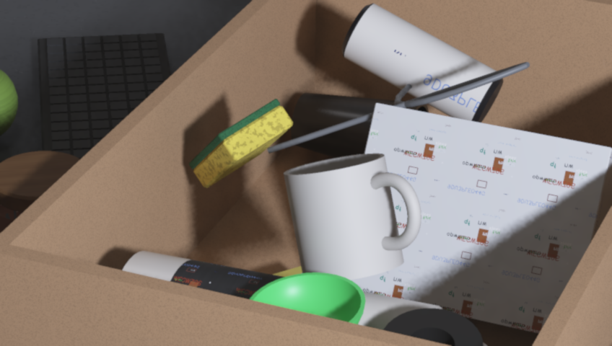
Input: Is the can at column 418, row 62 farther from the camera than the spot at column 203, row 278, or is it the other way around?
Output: The can at column 418, row 62
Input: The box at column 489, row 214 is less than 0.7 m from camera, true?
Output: No
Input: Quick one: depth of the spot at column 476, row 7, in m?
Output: 1.85 m
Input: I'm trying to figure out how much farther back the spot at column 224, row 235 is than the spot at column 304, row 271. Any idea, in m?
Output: 0.29 m
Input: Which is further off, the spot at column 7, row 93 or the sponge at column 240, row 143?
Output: The spot at column 7, row 93
